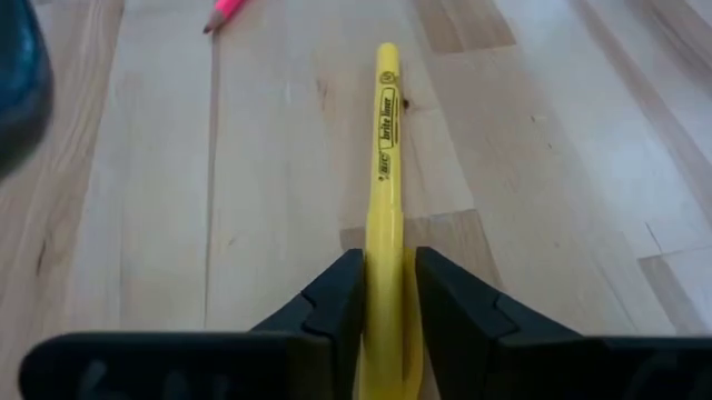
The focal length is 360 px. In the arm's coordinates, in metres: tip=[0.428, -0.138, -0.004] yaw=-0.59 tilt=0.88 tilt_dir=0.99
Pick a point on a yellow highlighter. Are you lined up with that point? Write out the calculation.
Yellow highlighter: at (385, 145)
Going straight down, the gripper lands at: (392, 266)
Gap right in the image ≈ -0.001 m
Gap up in the image ≈ 0.041 m
Image right, in the arm's axes = (cos(yaw), sin(yaw)) = (cos(-0.59), sin(-0.59)) = (0.831, -0.556)
Image up, in the arm's axes = (-sin(yaw), cos(yaw)) = (0.556, 0.831)
Move = gap right × image right + gap up × image up = -0.001 × (0.831, -0.556) + 0.041 × (0.556, 0.831) = (0.022, 0.035) m
New position = tip + move = (0.428, -0.138) + (0.022, 0.035) = (0.450, -0.103) m
Length of the move = √(0.022² + 0.035²) = 0.041 m
Lined up (within 0.02 m)? 0.041 ≥ 0.02, so no
